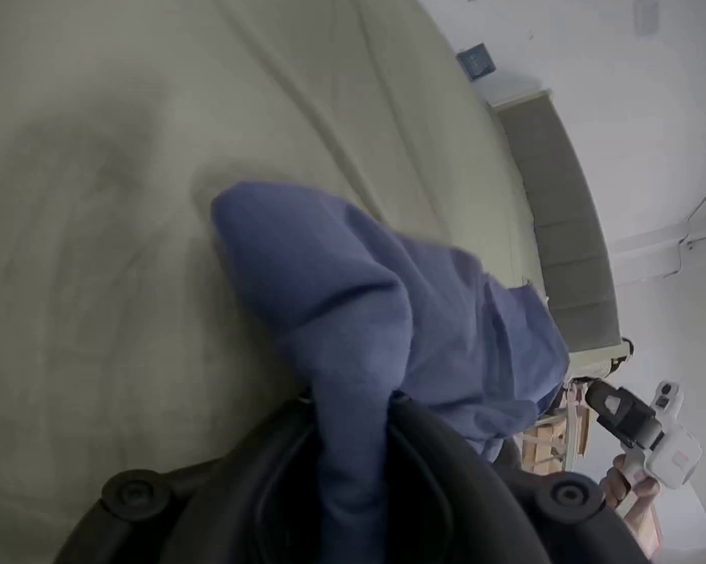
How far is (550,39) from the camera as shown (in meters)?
0.696

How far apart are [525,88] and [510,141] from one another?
0.332m

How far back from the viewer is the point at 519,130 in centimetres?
101.6

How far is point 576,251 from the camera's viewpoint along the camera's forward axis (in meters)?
0.843

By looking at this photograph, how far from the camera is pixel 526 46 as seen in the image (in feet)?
2.531

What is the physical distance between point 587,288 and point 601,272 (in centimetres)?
8.3

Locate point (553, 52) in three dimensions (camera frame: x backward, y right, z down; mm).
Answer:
(-757, 869, -958)

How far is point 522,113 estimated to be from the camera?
1012 millimetres

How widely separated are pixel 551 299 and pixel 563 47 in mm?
1073

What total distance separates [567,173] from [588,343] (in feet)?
2.159

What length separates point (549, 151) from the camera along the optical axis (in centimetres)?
93.0

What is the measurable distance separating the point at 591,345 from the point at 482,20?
1.256 metres

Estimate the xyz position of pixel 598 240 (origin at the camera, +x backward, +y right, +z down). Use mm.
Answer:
(-797, 899, -127)

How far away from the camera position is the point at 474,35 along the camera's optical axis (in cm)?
77.3

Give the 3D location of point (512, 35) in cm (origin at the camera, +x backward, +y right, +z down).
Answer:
(-73.3, 64.0, -96.0)

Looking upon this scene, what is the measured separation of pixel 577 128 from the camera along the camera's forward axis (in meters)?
1.182

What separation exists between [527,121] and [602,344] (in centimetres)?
97.8

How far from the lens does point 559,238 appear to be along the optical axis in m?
0.887
